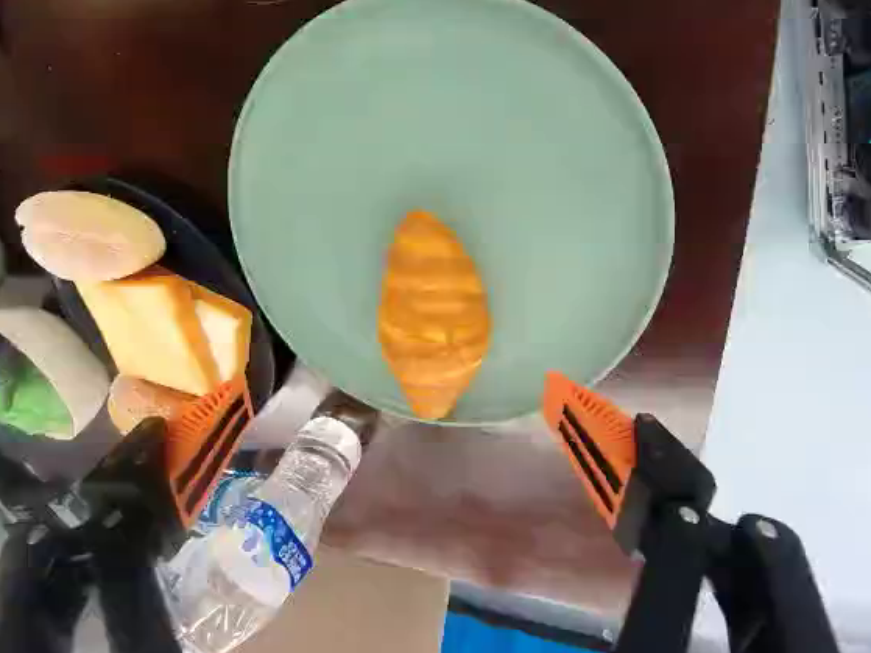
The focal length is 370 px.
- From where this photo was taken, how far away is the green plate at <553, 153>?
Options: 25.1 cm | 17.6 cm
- 17.6 cm
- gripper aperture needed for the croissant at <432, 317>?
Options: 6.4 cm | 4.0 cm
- 6.4 cm
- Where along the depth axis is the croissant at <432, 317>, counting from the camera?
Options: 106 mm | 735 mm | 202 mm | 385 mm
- 202 mm
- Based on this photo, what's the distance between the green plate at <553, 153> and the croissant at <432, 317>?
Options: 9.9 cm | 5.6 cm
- 9.9 cm
